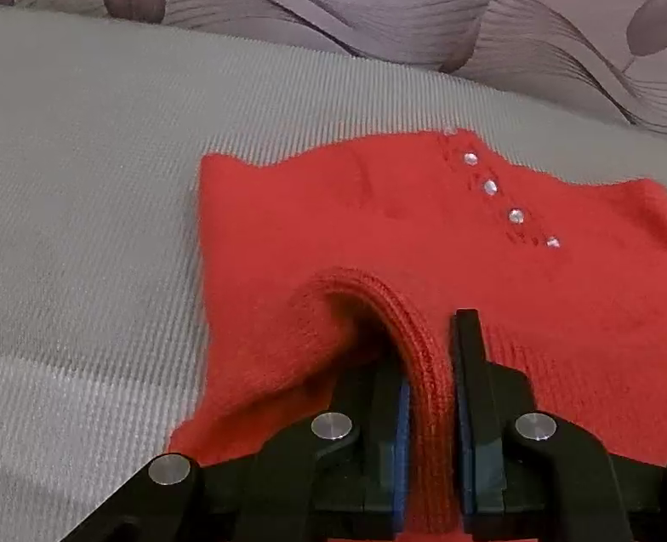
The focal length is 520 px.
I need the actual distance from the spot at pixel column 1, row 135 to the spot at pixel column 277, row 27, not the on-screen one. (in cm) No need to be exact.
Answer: 21 cm
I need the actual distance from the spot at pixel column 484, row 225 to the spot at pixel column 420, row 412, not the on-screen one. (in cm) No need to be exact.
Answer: 17 cm
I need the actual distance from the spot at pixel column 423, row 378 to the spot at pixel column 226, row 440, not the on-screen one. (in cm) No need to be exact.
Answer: 7 cm
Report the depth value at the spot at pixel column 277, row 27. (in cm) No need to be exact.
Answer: 36 cm
